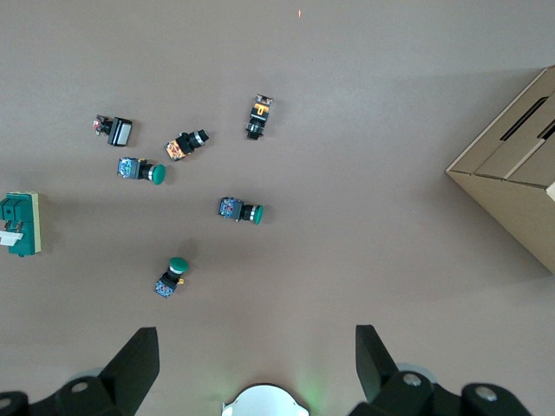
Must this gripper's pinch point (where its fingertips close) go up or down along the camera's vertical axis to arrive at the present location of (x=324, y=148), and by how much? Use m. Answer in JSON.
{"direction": "up", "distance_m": 0.172}

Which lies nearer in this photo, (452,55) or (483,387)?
(483,387)

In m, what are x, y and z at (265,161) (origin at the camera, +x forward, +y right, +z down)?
(0.630, -0.026, -0.090)

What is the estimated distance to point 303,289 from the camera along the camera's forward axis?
0.679 metres

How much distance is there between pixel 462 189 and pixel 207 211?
488 mm

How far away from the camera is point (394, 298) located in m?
0.677

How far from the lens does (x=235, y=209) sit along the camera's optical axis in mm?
620

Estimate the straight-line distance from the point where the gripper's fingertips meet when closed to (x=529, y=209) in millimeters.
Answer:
472

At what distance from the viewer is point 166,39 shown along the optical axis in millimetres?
592

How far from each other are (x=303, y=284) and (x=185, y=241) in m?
0.251

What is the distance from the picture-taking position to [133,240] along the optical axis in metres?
0.669

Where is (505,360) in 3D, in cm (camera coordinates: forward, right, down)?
(69.7, 47.3, 31.8)

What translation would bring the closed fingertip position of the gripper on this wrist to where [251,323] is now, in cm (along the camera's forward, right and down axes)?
(53.3, -4.7, 17.8)

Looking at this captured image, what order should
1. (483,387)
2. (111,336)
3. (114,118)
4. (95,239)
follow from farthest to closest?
1. (111,336)
2. (95,239)
3. (114,118)
4. (483,387)

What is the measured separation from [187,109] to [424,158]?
44.7cm

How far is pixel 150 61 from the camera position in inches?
23.63

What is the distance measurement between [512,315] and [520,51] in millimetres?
504

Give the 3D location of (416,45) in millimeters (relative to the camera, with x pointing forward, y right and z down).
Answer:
(584, 240, -288)

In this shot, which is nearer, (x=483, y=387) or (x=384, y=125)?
(x=483, y=387)

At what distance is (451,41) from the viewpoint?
22.87 inches

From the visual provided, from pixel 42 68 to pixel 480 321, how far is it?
97.9cm

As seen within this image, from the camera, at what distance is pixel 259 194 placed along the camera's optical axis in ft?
2.110

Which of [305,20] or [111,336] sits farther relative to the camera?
[111,336]

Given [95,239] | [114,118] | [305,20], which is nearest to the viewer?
[305,20]

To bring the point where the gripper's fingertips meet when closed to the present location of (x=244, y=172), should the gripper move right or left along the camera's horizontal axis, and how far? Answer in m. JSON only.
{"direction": "left", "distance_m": 0.056}

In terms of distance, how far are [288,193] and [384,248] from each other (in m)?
0.218

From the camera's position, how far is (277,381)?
2.370 ft
